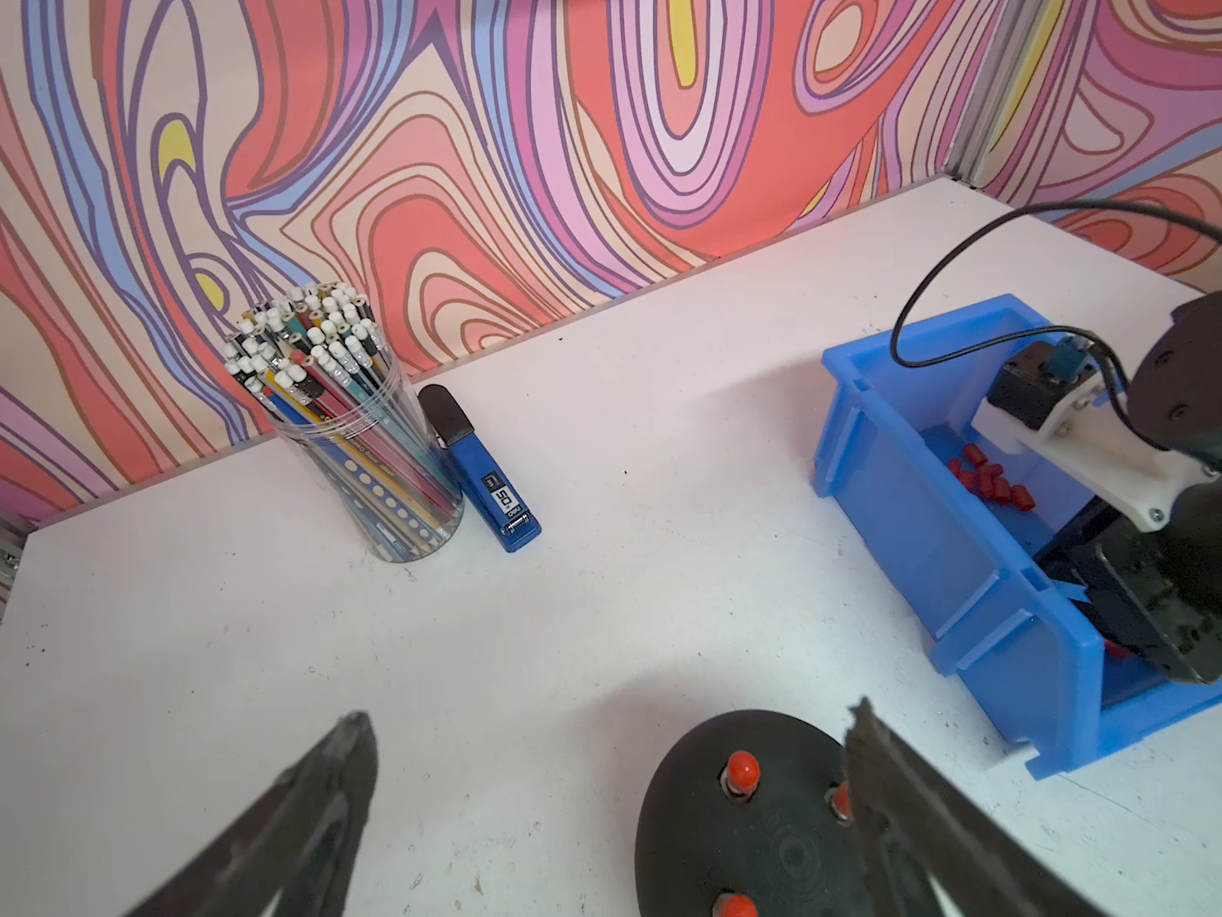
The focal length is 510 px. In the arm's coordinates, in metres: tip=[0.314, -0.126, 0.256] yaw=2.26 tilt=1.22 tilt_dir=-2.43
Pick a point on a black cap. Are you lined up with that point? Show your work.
Black cap: pixel (450, 422)
Going straight down, the gripper lands at: (632, 868)
Gap right in the image ≈ -0.140 m
Gap up in the image ≈ 0.278 m
Image right, in the arm's axes = (cos(yaw), sin(yaw)) = (cos(2.26), sin(2.26)) = (-0.636, 0.772)
Image up, in the arm's axes = (-sin(yaw), cos(yaw)) = (-0.772, -0.636)
Move = gap right × image right + gap up × image up = -0.140 × (-0.636, 0.772) + 0.278 × (-0.772, -0.636) = (-0.126, -0.285) m
Target = tip + move = (0.314, -0.126) + (-0.126, -0.285) = (0.188, -0.411) m
Distance to move = √((-0.126)² + (-0.285)²) = 0.312 m
Lined up (within 0.02 m)? 0.312 ≥ 0.02, so no
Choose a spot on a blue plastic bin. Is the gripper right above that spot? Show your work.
Blue plastic bin: pixel (1066, 698)
Going straight down, the gripper lands at: (632, 868)
Gap right in the image ≈ 0.206 m
Gap up in the image ≈ 0.055 m
Image right, in the arm's axes = (cos(yaw), sin(yaw)) = (cos(2.26), sin(2.26)) = (-0.636, 0.772)
Image up, in the arm's axes = (-sin(yaw), cos(yaw)) = (-0.772, -0.636)
Move = gap right × image right + gap up × image up = 0.206 × (-0.636, 0.772) + 0.055 × (-0.772, -0.636) = (-0.173, 0.124) m
Target = tip + move = (0.314, -0.126) + (-0.173, 0.124) = (0.141, -0.002) m
Distance to move = √((-0.173)² + 0.124²) = 0.213 m
Lined up (within 0.02 m)? 0.213 ≥ 0.02, so no
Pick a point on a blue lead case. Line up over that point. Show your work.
Blue lead case: pixel (490, 491)
Going straight down, the gripper lands at: (632, 868)
Gap right in the image ≈ -0.101 m
Gap up in the image ≈ 0.222 m
Image right, in the arm's axes = (cos(yaw), sin(yaw)) = (cos(2.26), sin(2.26)) = (-0.636, 0.772)
Image up, in the arm's axes = (-sin(yaw), cos(yaw)) = (-0.772, -0.636)
Move = gap right × image right + gap up × image up = -0.101 × (-0.636, 0.772) + 0.222 × (-0.772, -0.636) = (-0.107, -0.219) m
Target = tip + move = (0.314, -0.126) + (-0.107, -0.219) = (0.207, -0.345) m
Distance to move = √((-0.107)² + (-0.219)²) = 0.244 m
Lined up before moving (within 0.02 m)? 0.244 ≥ 0.02, so no
